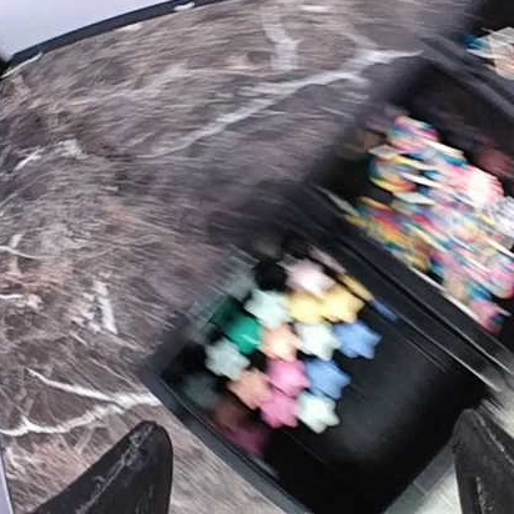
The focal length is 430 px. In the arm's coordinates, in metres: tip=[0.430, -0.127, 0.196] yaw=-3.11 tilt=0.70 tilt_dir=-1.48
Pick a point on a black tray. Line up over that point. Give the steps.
Black tray: at (377, 463)
Where the gripper would land: (326, 378)
Offset right in the image ~ 0.032 m
Offset up in the image ~ -0.062 m
Image right, in the arm's axes = (cos(yaw), sin(yaw)) = (cos(-3.11), sin(-3.11)) = (-1.000, -0.032)
Image up, in the arm's axes = (-sin(yaw), cos(yaw)) = (0.032, -1.000)
Move = offset right * image right + offset up * image up = 0.032 * (-1.000, -0.032) + (-0.062) * (0.032, -1.000) = (-0.034, 0.061) m
Goal = tip + move = (0.430, -0.127) + (-0.034, 0.061) = (0.396, -0.066) m
Distance to move = sqrt((-0.034)**2 + 0.061**2) = 0.070 m
Lined up before moving (within 0.02 m)? 0.070 >= 0.02, so no
